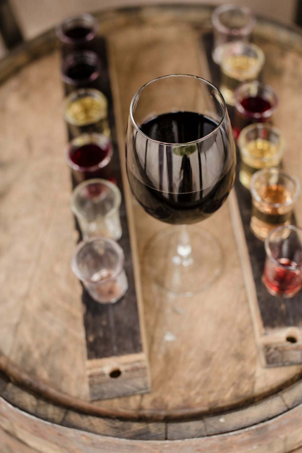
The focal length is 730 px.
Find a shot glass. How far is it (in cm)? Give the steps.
Location: (101, 268)
Opposite edges: (88, 239), (115, 301)
Size in the image = √((115 - 88)² + (301 - 239)²) = 68 px
Real size ≈ 6.2 cm
Depth = focal length · real size / size in the image = 730 · 6.2 / 68 = 66.6 cm
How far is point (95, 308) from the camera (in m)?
0.645
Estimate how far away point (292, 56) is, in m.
0.831
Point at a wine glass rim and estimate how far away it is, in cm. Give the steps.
Location: (184, 142)
Opposite edges: (130, 110), (226, 110)
Size in the image = 226 - 130 = 96 px
Real size ≈ 7.0 cm
Depth = focal length · real size / size in the image = 730 · 7.0 / 96 = 53.2 cm
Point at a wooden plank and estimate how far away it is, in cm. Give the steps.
Location: (120, 316)
Opposite edges: (104, 39), (117, 395)
Size in the image = √((117 - 104)² + (395 - 39)²) = 356 px
Real size ≈ 30.5 cm
Depth = focal length · real size / size in the image = 730 · 30.5 / 356 = 62.5 cm
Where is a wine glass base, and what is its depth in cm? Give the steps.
Location: (184, 264)
Opposite edges: (145, 259), (223, 262)
Size in the image = √((223 - 145)² + (262 - 259)²) = 78 px
Real size ≈ 7.3 cm
Depth = focal length · real size / size in the image = 730 · 7.3 / 78 = 68.3 cm
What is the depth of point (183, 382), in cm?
61.8
